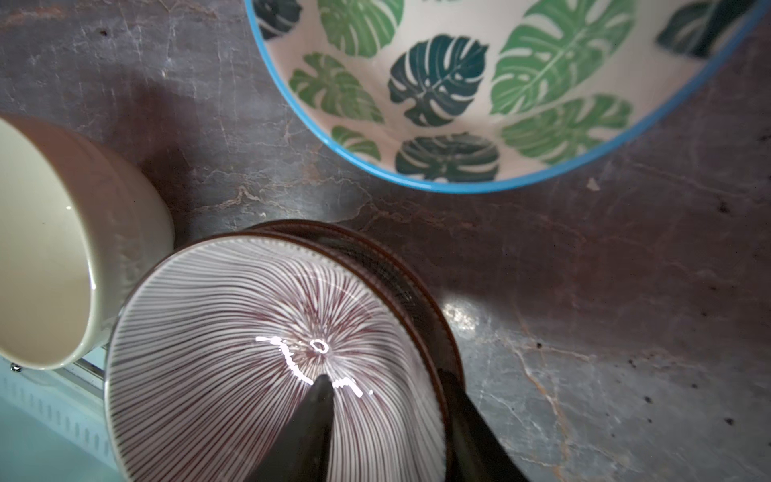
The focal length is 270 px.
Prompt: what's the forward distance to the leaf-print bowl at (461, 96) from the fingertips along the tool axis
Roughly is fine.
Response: About 0.05 meters, forward only.

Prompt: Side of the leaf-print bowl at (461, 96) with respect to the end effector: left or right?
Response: For the leaf-print bowl at (461, 96), it's right.

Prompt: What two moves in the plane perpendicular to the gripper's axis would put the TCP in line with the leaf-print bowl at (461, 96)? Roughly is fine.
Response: Move the gripper 0.03 meters right and 0.09 meters up.

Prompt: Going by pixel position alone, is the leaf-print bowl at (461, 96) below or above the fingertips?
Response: The leaf-print bowl at (461, 96) appears above the fingertips in the frame.

